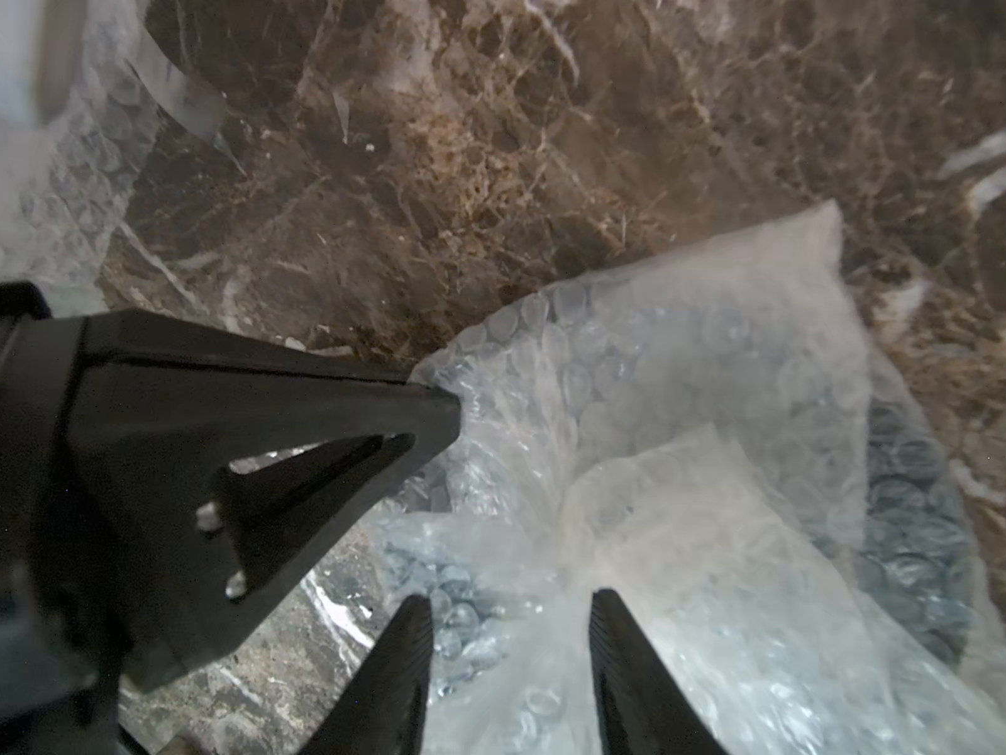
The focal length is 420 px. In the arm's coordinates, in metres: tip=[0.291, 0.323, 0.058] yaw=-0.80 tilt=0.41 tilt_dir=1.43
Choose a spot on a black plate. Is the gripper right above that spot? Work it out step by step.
Black plate: pixel (912, 523)
Going straight down, the gripper lands at: (540, 538)
Offset right in the image ≈ 0.096 m
Offset up in the image ≈ 0.014 m
Image right, in the arm's axes = (cos(yaw), sin(yaw)) = (cos(-0.80), sin(-0.80)) = (0.697, -0.717)
Image up, in the arm's axes = (-sin(yaw), cos(yaw)) = (0.717, 0.697)
Move = offset right × image right + offset up × image up = 0.096 × (0.697, -0.717) + 0.014 × (0.717, 0.697) = (0.077, -0.059) m
Target = tip + move = (0.291, 0.323) + (0.077, -0.059) = (0.368, 0.264) m
Distance to move = √(0.077² + (-0.059)²) = 0.097 m
Lined up (within 0.02 m)? 0.097 ≥ 0.02, so no
